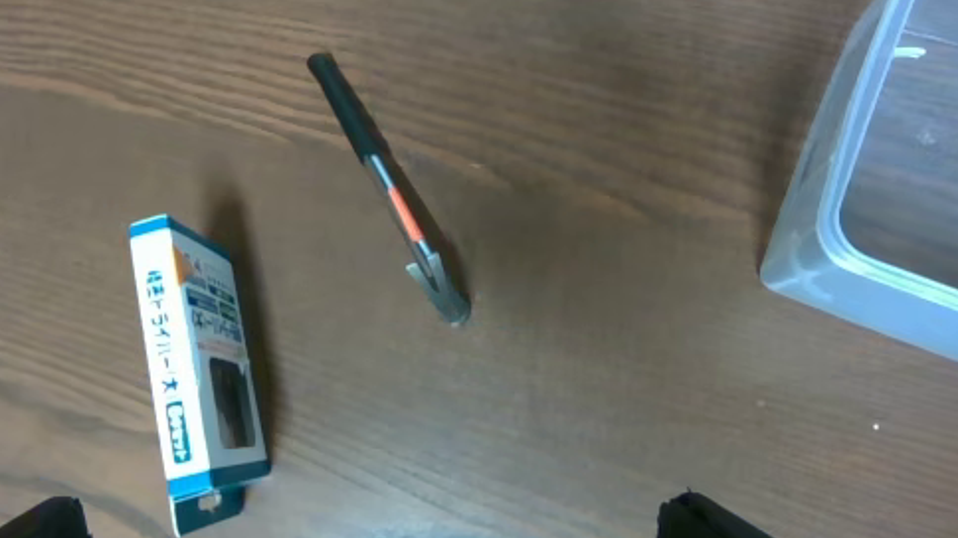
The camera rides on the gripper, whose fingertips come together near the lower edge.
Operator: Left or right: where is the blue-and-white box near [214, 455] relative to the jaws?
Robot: The blue-and-white box near [214, 455]? left.
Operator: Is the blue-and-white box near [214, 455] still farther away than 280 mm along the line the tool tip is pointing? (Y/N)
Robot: N
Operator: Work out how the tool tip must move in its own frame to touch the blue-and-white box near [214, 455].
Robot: Go 80 mm to the left, 120 mm down and 160 mm forward.
